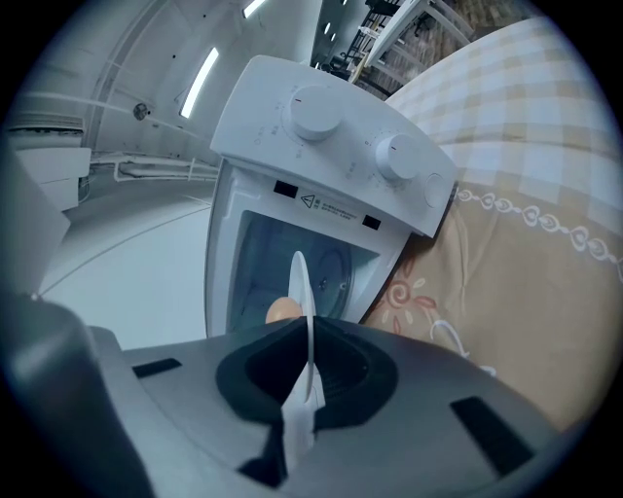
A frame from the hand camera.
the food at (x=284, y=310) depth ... 13.7 centimeters
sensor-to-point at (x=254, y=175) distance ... 12.7 centimeters
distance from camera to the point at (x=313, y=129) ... 8.6 centimeters
